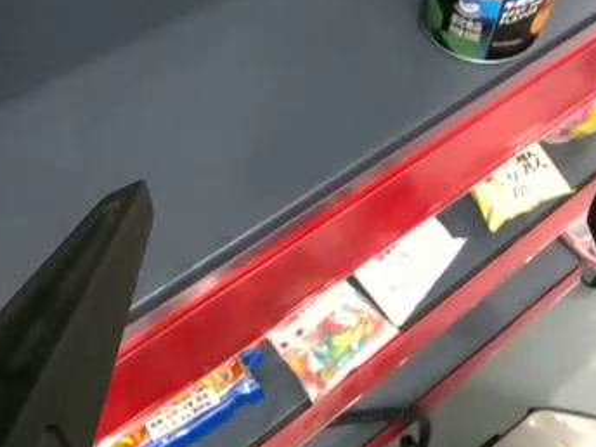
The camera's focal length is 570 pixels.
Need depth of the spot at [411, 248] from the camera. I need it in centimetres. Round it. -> 67
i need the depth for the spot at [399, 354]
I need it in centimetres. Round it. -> 65
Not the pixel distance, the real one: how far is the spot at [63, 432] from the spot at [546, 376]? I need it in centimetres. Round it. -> 118
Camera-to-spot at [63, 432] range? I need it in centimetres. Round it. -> 9
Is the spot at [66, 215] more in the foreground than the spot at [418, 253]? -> yes
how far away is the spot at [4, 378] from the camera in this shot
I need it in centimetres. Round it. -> 8
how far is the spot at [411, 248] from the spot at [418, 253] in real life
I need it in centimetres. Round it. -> 1
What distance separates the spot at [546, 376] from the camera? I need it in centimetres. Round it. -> 110
